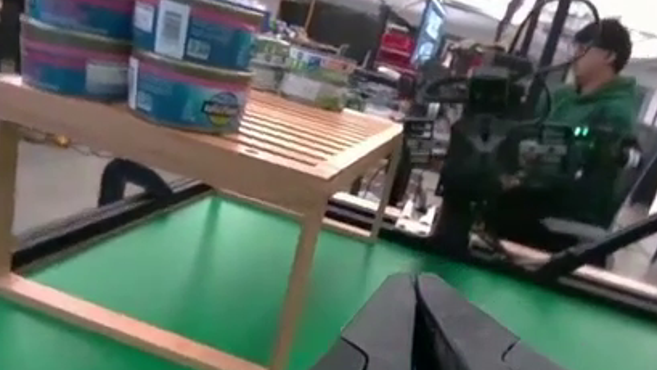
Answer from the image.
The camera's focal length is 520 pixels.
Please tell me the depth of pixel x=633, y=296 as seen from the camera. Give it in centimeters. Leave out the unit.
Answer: 65.7
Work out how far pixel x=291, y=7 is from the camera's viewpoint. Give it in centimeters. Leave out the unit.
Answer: 402.7
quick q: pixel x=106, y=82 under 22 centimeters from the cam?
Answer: No.
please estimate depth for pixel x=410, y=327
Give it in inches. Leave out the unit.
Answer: 3.0
